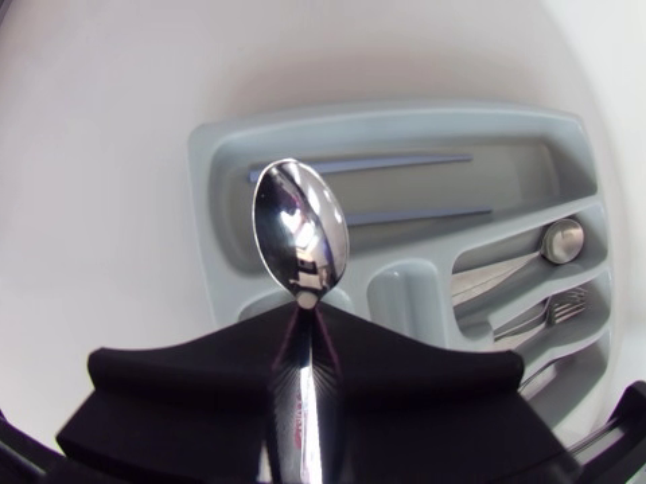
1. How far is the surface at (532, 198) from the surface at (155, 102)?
It comes to 332 mm.
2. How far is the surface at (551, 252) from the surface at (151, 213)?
It comes to 331 mm.
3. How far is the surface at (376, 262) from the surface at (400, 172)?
It comes to 86 mm.
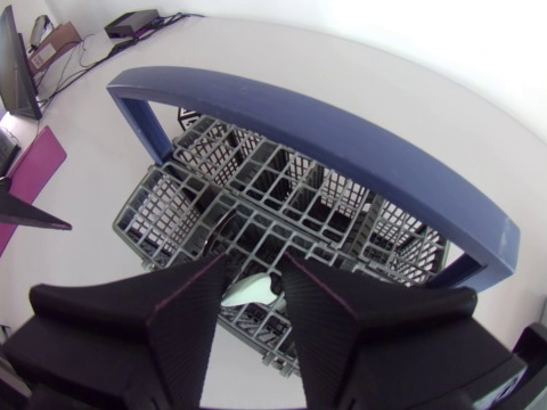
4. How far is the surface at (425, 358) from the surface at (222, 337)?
It comes to 247 mm.
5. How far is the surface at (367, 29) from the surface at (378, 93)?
It comes to 184 mm.
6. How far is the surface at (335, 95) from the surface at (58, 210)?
It comes to 513 mm.
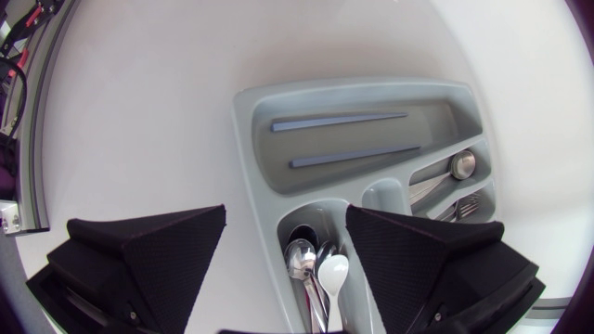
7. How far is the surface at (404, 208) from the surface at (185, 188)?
It comes to 182 mm.
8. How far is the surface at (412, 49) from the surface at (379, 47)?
It comes to 97 mm.
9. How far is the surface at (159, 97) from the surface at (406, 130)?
It comes to 277 mm.
